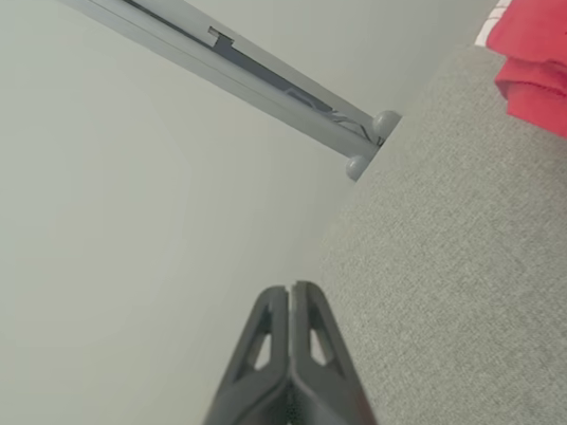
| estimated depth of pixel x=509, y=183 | 10 in |
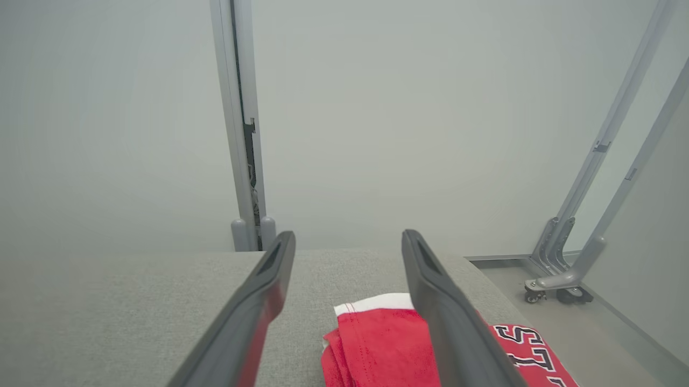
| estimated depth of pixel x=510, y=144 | 29 in |
